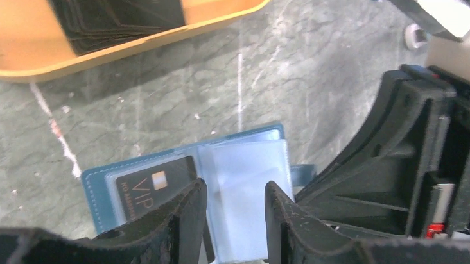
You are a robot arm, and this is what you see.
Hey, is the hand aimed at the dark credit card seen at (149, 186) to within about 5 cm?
No.
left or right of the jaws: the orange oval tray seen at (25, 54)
Left.
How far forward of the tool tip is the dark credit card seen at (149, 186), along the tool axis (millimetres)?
Around 18 mm.
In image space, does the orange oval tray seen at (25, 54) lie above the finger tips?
Yes.
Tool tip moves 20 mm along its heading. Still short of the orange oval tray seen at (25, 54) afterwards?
Yes.
